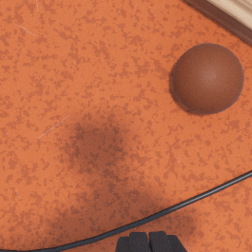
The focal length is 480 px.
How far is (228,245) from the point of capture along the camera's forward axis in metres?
0.312

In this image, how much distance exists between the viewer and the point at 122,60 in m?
0.307

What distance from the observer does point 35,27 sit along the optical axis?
0.306 m

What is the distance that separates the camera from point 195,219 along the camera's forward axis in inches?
12.26

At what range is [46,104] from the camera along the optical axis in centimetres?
30.9

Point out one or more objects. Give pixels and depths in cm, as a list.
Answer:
- ball [208,78]: 26.5 cm

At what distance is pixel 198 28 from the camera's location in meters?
0.306

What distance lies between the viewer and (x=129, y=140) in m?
0.309

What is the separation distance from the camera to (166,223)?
312 mm
